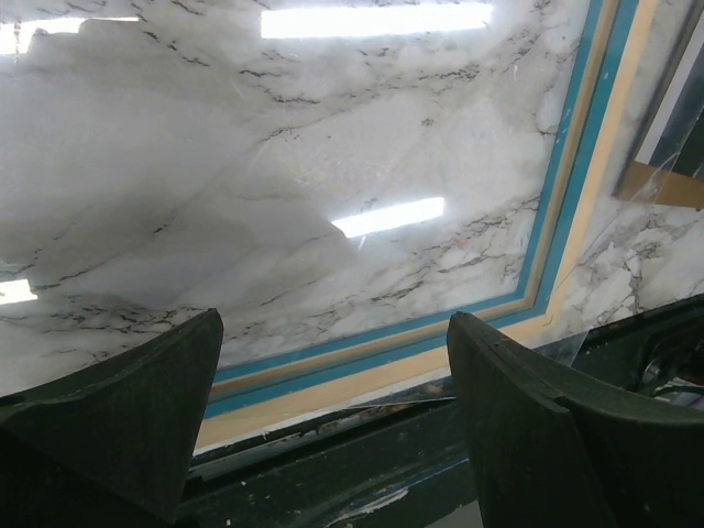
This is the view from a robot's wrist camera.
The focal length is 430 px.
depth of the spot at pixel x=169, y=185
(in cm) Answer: 14.3 cm
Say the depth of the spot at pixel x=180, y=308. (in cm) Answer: 16.3 cm
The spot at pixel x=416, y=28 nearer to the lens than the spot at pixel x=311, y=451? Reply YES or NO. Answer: YES
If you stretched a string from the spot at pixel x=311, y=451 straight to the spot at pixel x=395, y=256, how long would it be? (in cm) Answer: 12.2 cm
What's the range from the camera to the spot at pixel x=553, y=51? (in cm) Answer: 19.8 cm
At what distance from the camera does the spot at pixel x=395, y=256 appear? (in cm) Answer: 20.5 cm
